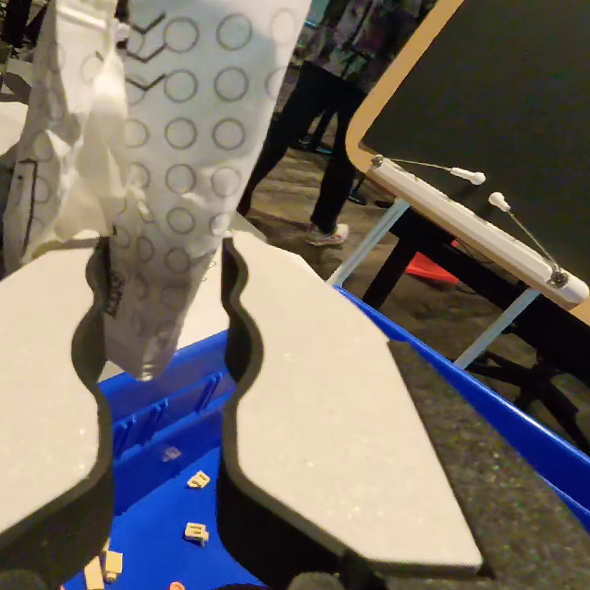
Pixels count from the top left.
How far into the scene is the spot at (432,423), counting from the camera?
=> 8.7 cm
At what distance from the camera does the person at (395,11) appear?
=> 231.8 cm
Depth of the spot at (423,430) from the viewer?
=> 8.5 cm
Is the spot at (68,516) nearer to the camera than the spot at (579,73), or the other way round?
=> the spot at (68,516)
